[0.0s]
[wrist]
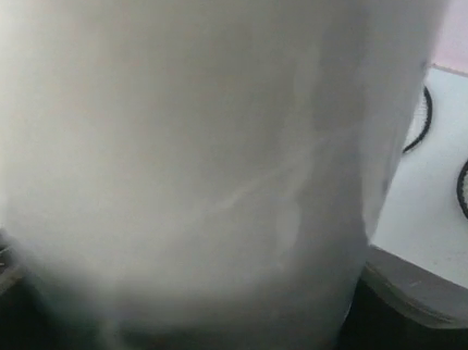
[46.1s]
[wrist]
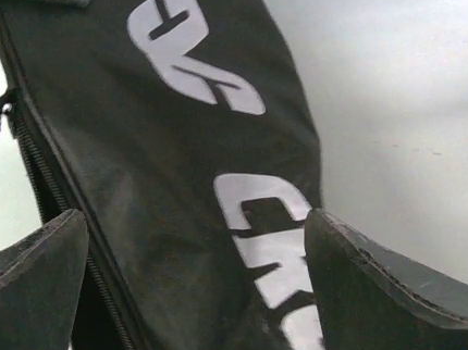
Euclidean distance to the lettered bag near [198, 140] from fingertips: 13 cm.
